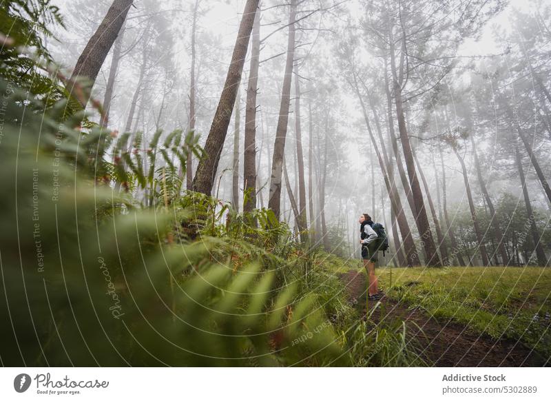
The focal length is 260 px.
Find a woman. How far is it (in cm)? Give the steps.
Location: (369, 253)
Edge pixels: (365, 213), (374, 299)
Size in pixels = √((374 - 365)² + (299 - 213)²) = 86 px
Physical size ≈ 158.9 cm
Depth = focal length · physical size / size in pixels = 260 · 158.9 / 86 = 480.4 cm
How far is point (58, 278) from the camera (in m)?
1.40
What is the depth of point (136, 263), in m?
1.51
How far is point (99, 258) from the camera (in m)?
1.45
